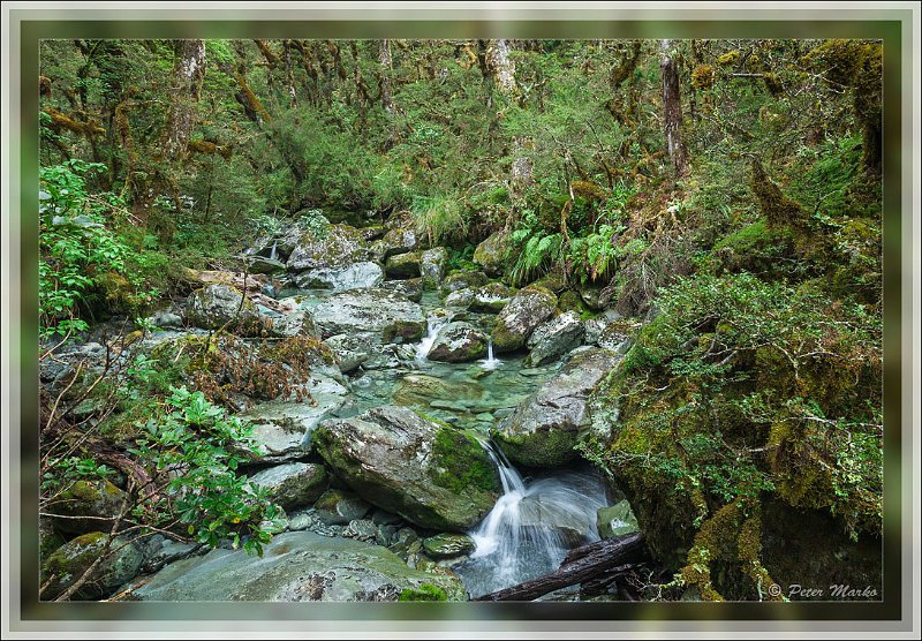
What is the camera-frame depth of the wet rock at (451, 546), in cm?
340.8
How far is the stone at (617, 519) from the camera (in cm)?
315.2
